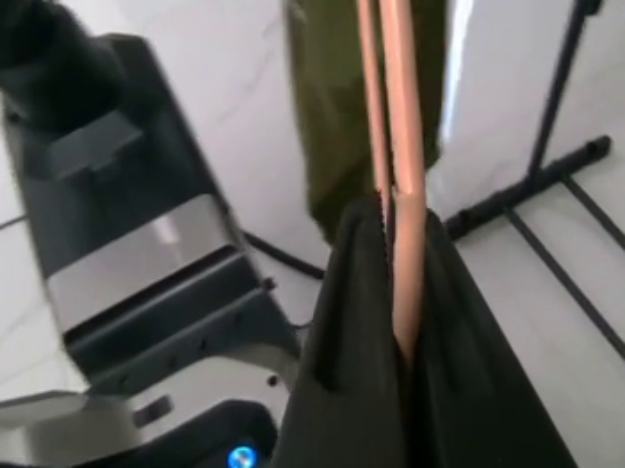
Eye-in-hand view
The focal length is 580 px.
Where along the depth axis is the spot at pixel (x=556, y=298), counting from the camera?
105.3 cm
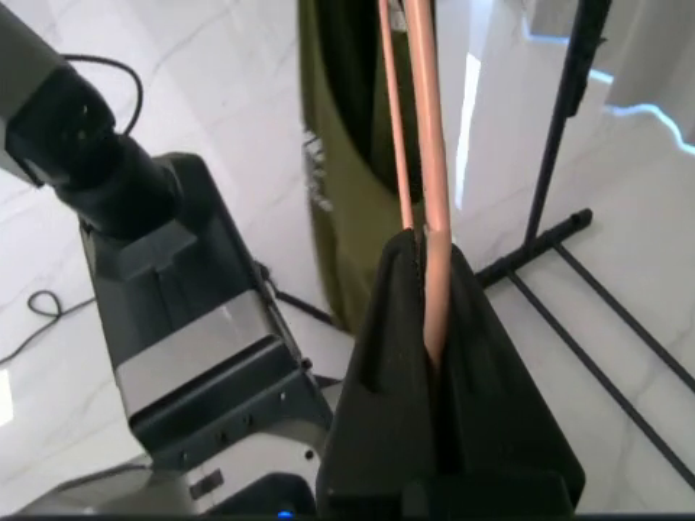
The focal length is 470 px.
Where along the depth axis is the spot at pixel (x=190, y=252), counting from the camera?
46.7 cm
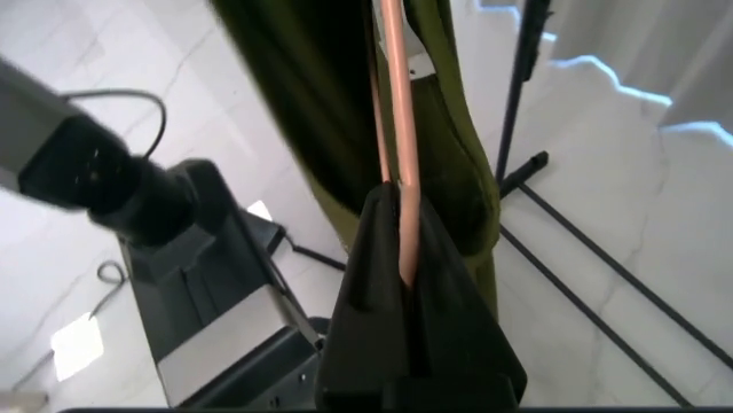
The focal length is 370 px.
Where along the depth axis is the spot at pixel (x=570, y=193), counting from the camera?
106.8 cm
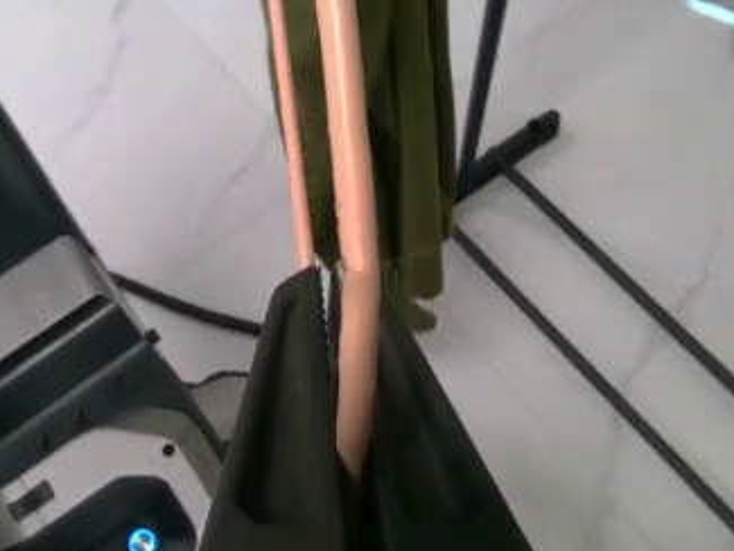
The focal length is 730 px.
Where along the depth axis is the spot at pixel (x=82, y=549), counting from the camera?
38.9 cm
